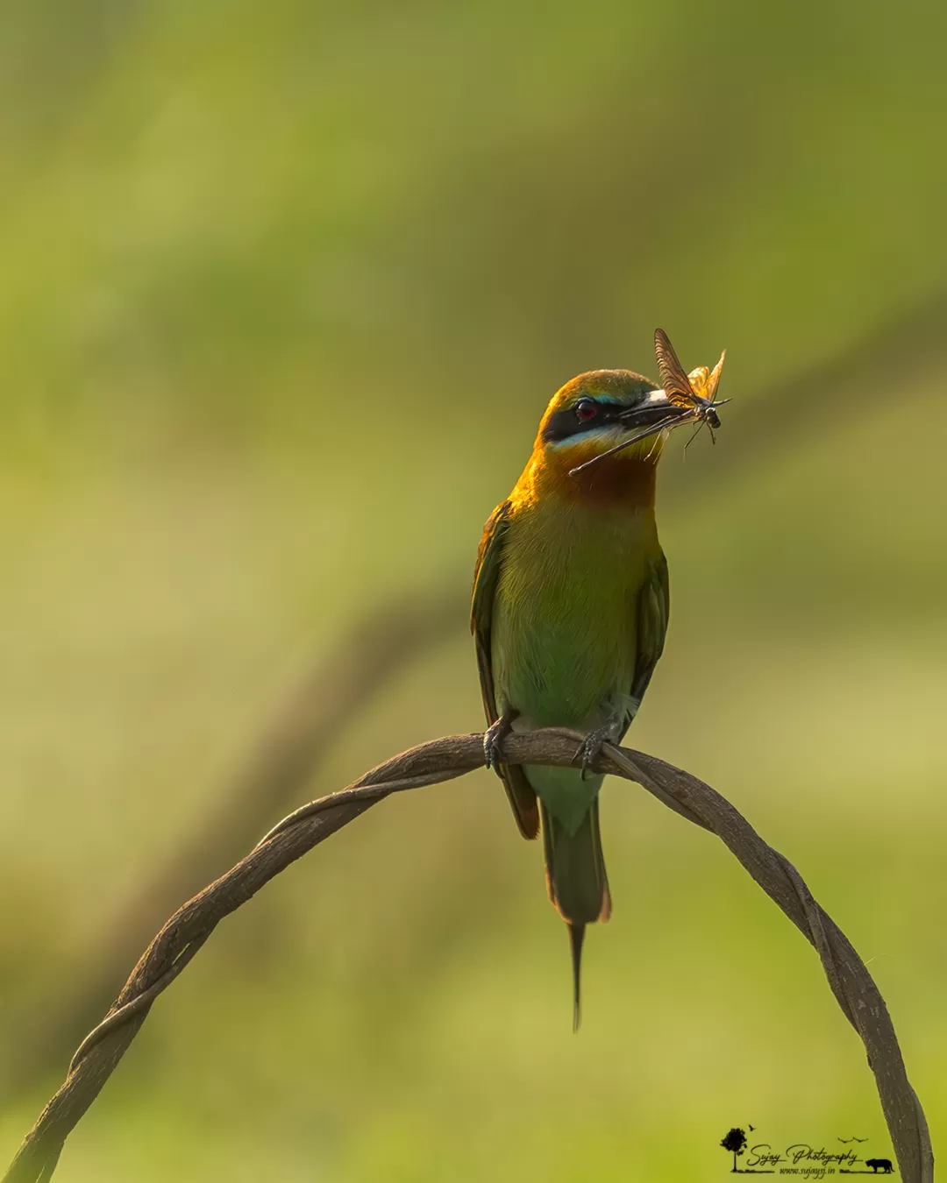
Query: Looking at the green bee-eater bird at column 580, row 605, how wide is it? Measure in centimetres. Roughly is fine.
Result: About 7 centimetres
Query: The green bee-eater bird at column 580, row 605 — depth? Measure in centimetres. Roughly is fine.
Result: About 66 centimetres
